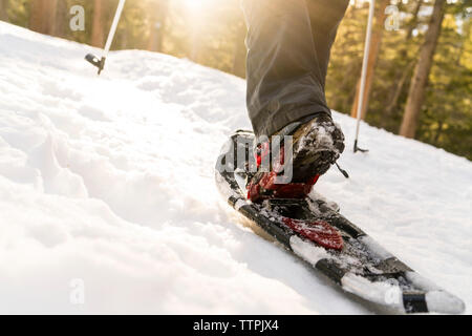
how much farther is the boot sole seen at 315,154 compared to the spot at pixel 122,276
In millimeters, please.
224

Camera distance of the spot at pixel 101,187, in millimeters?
1074

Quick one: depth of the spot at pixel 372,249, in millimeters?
1080

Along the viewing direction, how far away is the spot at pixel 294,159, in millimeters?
1035

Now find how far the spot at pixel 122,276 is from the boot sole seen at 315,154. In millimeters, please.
427

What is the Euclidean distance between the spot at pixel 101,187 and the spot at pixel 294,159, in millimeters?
378

